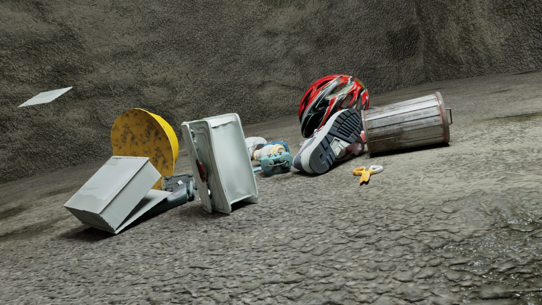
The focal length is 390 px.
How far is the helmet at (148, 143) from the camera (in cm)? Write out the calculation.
Edge pixels: (111, 126), (178, 156)
Real size across the view ≈ 22.3 cm
Size in pixels = √((178 − 111)² + (156 − 126)²) = 73 px
Depth = focal length × real size ÷ size in pixels = 390 × 22.3 ÷ 73 = 119.1 cm
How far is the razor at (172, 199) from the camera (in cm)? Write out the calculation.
Edge pixels: (147, 211), (194, 192)
Real size across the view ≈ 12.3 cm
Size in pixels = √((194 − 147)² + (211 − 192)²) = 51 px
Depth = focal length × real size ÷ size in pixels = 390 × 12.3 ÷ 51 = 94.1 cm
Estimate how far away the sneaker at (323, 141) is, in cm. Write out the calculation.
Edge pixels: (297, 169), (359, 111)
Real size across the view ≈ 22.2 cm
Size in pixels = √((359 − 297)² + (169 − 111)²) = 85 px
Depth = focal length × real size ÷ size in pixels = 390 × 22.2 ÷ 85 = 101.9 cm
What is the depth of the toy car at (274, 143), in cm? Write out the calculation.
Edge pixels: (262, 145), (289, 151)
Real size across the view ≈ 9.5 cm
Size in pixels = √((289 − 262)² + (151 − 145)²) = 28 px
Depth = focal length × real size ÷ size in pixels = 390 × 9.5 ÷ 28 = 132.3 cm
